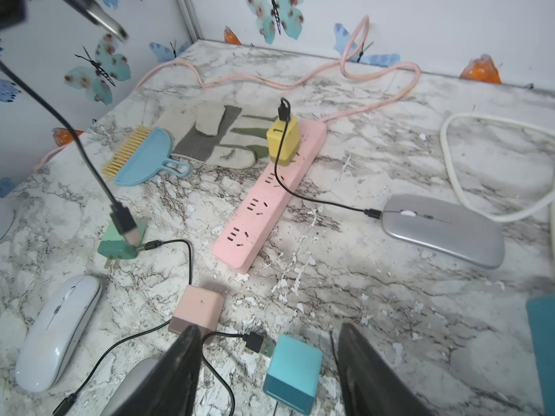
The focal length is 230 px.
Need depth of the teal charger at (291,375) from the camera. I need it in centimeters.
Roughly 19.4 centimeters from the viewpoint.

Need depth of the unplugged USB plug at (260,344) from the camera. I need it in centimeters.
Roughly 22.4 centimeters from the viewpoint.

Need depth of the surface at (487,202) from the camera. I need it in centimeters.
Roughly 28.0 centimeters from the viewpoint.

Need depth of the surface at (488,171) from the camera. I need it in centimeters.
Roughly 30.2 centimeters from the viewpoint.

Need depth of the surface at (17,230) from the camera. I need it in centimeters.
Roughly 34.7 centimeters from the viewpoint.

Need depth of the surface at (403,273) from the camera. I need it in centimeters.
Roughly 25.1 centimeters from the viewpoint.

